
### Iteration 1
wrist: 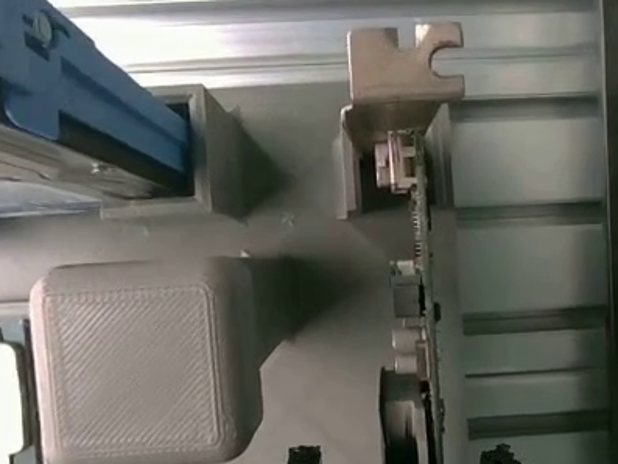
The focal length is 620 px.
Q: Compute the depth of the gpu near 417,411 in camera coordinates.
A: roughly 146 millimeters

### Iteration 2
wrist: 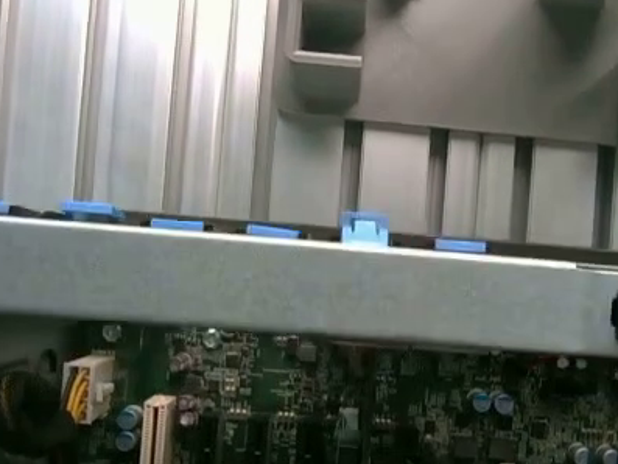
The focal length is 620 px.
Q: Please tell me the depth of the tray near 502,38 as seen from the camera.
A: roughly 280 millimeters
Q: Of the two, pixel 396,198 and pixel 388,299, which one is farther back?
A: pixel 396,198
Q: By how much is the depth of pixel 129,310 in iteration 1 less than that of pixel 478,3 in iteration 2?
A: 197 millimeters
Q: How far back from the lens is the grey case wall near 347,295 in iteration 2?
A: roughly 109 millimeters
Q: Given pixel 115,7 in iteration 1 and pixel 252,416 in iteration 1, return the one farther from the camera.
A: pixel 115,7 in iteration 1
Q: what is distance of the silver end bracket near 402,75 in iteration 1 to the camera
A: roughly 102 millimeters
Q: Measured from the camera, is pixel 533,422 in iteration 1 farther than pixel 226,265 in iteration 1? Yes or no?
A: yes
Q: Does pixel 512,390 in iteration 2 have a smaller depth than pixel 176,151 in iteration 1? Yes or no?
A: no
